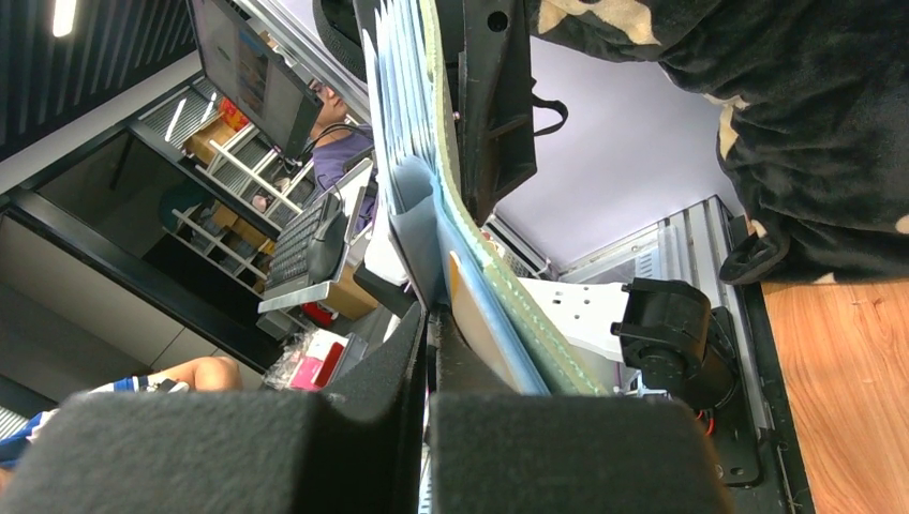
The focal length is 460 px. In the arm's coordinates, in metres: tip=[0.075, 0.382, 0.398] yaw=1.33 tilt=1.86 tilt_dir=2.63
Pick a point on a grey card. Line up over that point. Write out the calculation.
Grey card: at (414, 230)
Spot straight below the gripper: below the image
Gap right in the image ≈ 0.022 m
Gap up in the image ≈ -0.015 m (measured parallel to the ground, though from here the point appears above the landing spot)
Image right, in the arm's axes = (cos(yaw), sin(yaw)) = (cos(1.33), sin(1.33)) = (0.238, 0.971)
Image up, in the arm's axes = (-sin(yaw), cos(yaw)) = (-0.971, 0.238)
Move = gap right × image right + gap up × image up = 0.022 × (0.238, 0.971) + (-0.015) × (-0.971, 0.238) = (0.020, 0.018) m
Goal = tip + move = (0.075, 0.382) + (0.020, 0.018) = (0.095, 0.400) m
Length of the move = √(0.020² + 0.018²) = 0.027 m
Lined up before the move (within 0.02 m)? 0.027 ≥ 0.02, so no
